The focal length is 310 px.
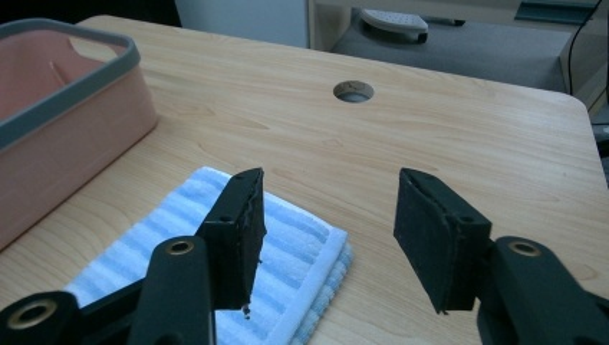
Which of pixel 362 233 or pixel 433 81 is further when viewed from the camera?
pixel 433 81

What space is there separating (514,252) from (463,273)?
12 millimetres

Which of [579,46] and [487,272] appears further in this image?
[579,46]

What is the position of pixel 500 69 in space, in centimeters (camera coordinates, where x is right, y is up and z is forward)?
(94.1, 49.0, 148.3)

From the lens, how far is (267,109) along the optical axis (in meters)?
0.362

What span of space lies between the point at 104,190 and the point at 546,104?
0.471 metres

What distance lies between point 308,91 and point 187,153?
0.532ft

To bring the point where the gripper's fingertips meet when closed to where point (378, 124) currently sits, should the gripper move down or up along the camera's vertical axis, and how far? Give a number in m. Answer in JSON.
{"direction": "up", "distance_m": 0.058}

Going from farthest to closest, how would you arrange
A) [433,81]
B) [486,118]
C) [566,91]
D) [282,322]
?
[566,91], [433,81], [486,118], [282,322]

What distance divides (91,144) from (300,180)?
192mm

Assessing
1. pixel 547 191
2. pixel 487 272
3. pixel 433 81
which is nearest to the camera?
pixel 487 272

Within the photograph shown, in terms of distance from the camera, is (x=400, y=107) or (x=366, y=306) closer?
(x=366, y=306)

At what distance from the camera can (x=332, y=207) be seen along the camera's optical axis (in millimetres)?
262

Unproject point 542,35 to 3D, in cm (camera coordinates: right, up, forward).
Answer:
(130.8, 75.1, 170.0)

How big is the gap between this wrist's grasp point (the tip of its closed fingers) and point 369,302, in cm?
12.9

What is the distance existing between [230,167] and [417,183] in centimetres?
23.6

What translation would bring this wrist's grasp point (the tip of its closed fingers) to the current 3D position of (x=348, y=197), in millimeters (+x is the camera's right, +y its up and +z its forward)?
(29, -15, 156)

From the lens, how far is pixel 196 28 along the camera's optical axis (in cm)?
162.3

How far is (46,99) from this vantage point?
234mm

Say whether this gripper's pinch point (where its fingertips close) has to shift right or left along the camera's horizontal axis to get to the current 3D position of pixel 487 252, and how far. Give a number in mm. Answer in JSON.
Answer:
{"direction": "right", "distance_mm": 33}

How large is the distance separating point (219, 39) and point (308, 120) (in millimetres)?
262

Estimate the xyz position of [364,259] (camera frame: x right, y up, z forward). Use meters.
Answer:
(0.044, -0.064, 0.229)

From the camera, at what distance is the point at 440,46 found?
1663mm

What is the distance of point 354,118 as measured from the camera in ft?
1.128

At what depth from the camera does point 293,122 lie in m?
0.343

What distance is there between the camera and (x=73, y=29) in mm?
334

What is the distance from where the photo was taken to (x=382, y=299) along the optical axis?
20.8 cm
